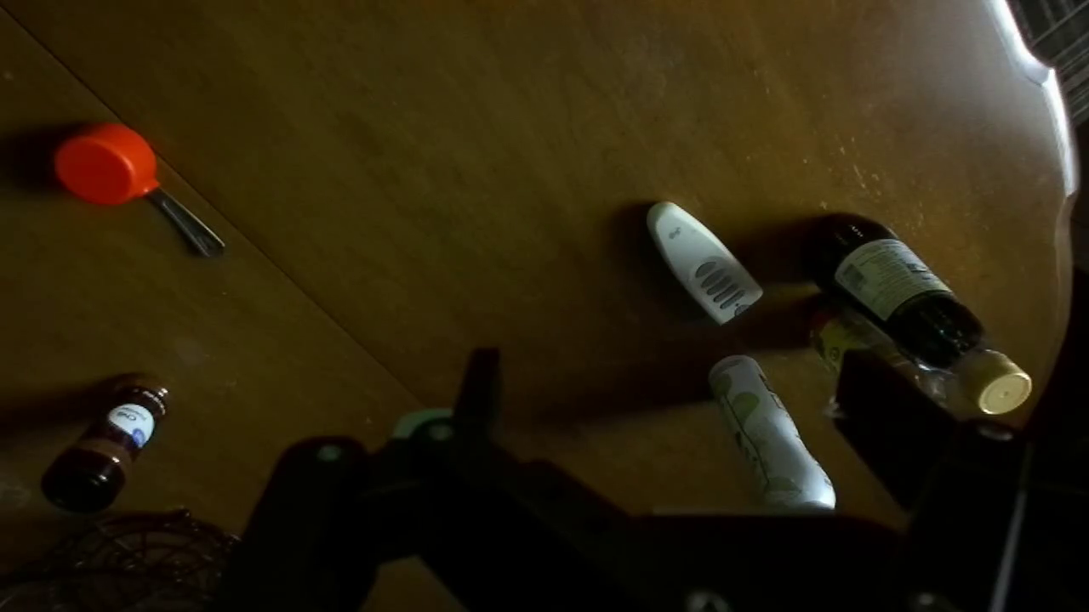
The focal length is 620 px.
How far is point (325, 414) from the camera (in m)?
0.60
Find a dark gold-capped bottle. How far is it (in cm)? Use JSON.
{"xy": [893, 280], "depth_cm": 45.5}
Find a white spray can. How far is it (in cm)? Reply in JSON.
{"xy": [769, 434], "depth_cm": 52.5}
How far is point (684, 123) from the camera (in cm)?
49.3
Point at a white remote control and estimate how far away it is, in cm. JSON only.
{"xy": [704, 262], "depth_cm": 53.5}
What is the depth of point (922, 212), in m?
0.55
